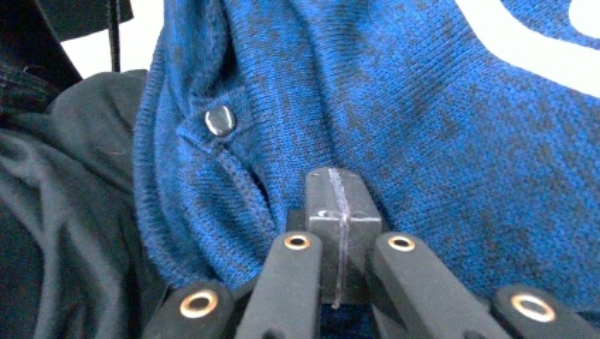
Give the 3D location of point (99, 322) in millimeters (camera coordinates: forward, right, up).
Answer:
(176, -115, -89)

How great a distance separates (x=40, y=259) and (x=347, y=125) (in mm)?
191

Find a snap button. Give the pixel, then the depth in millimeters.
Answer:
(220,122), 143 millimeters

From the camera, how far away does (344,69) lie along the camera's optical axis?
132mm

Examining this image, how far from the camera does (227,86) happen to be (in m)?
0.151

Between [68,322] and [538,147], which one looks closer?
[538,147]

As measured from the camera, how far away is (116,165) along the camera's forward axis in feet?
0.750

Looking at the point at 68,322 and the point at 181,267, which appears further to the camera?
the point at 68,322

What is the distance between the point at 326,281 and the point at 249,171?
0.072m

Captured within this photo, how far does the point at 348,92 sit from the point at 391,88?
1.7 centimetres

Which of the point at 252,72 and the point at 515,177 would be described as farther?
the point at 252,72

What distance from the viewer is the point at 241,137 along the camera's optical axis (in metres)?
0.142

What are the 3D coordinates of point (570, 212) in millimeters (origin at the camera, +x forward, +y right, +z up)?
(101, 90, -14)

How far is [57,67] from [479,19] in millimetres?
397

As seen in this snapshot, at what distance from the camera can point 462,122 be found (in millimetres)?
118

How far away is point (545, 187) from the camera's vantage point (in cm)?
10.4

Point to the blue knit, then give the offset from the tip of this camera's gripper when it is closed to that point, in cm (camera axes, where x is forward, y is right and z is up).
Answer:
(395, 106), offset (1.2, 3.0, 3.2)

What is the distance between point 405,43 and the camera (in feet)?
0.410

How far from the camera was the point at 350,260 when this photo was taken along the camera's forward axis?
0.256 feet
